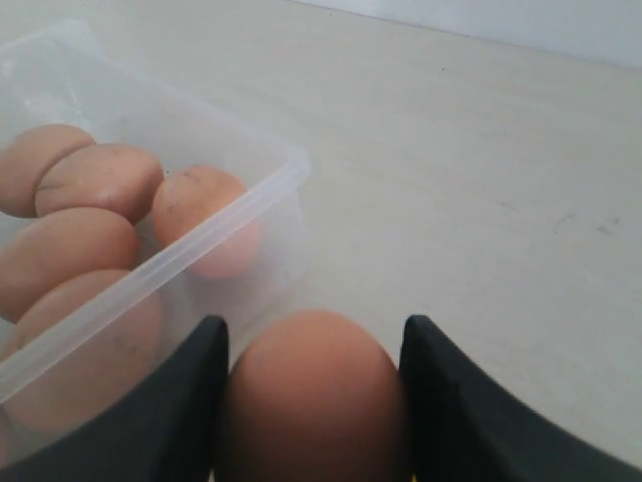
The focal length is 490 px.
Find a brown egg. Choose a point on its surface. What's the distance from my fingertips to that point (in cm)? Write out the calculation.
Where the fingertips would meet: at (317, 351), depth ≈ 12.0 cm
Brown egg: at (315, 402), depth ≈ 9.3 cm
Forward = object depth − fingertip depth = 9.3 − 12.0 = -2.7 cm
Right of the fingertips ≈ 0.0 cm
Down from the fingertips ≈ 0.2 cm
Total distance = √(forward² + right² + down²) = √((-2.7)² + 0.0² + 0.2²) = 2.7 cm
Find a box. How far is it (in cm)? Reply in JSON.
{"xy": [76, 369], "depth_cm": 13.9}
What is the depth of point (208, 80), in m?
0.378
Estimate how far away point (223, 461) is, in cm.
9.6
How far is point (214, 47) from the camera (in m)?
0.426
